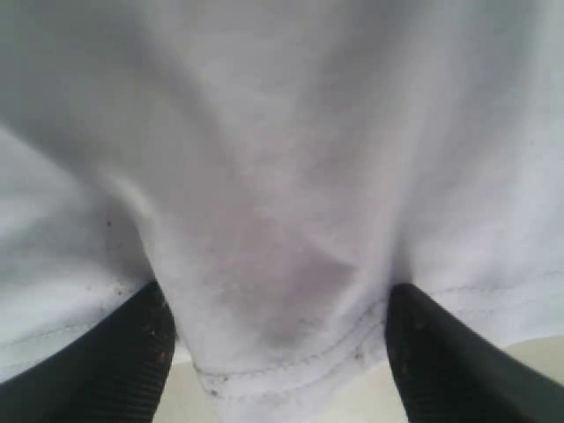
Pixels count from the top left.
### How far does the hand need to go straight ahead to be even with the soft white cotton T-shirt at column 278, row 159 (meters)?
~0.013 m

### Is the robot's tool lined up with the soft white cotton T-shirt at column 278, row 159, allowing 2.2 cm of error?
no

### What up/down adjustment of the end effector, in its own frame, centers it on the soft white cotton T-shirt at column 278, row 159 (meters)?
0.040 m up

